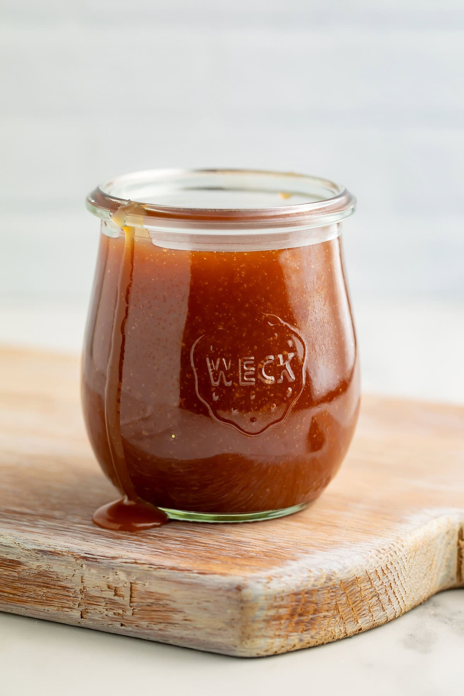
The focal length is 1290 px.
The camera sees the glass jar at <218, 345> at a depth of 12.3 inches.
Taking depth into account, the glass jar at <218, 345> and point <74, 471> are 3.2 inches apart.
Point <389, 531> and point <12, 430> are 5.3 inches apart.
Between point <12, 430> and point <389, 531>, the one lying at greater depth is point <12, 430>.
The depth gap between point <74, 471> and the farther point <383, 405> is 2.4 inches.
